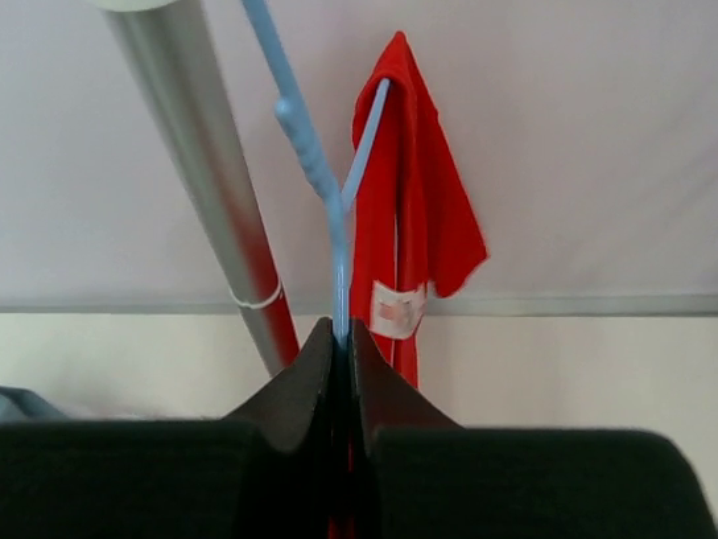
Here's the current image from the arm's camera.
The camera sees the point at (x=246, y=225) at a depth of seventeen centimetres.
The 3D distance between the point at (x=591, y=378) and the point at (x=651, y=98) comes to thirty-one centimetres.
From where the picture was taken, the point at (x=671, y=270) is about fifty-five centimetres away.
Depth comparison of the point at (x=651, y=98) and the point at (x=591, y=378): the farther is the point at (x=591, y=378).
Measured from the camera, the point at (x=611, y=152) is forty-one centimetres away.
In camera coordinates, the point at (x=217, y=436) has a depth of three centimetres.
From where the picture was taken, the point at (x=524, y=155) is about forty-two centimetres away.
